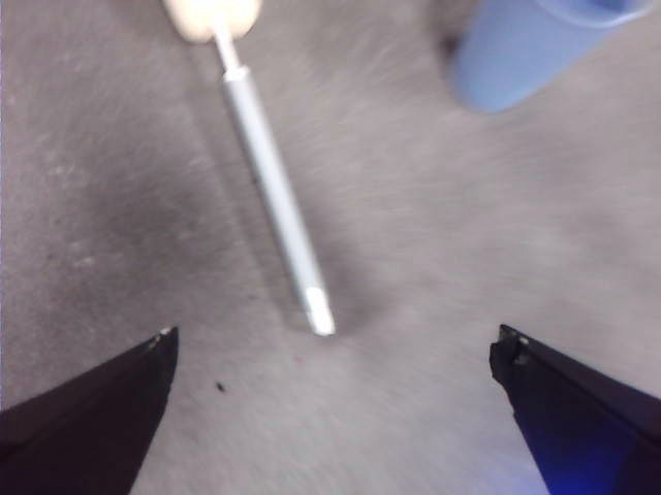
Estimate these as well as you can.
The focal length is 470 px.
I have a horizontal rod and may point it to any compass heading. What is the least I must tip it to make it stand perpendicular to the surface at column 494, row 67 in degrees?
11°
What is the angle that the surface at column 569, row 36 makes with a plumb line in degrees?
14°
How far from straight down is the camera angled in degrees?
23°
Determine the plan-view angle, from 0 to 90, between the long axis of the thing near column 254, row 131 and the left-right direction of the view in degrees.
69°
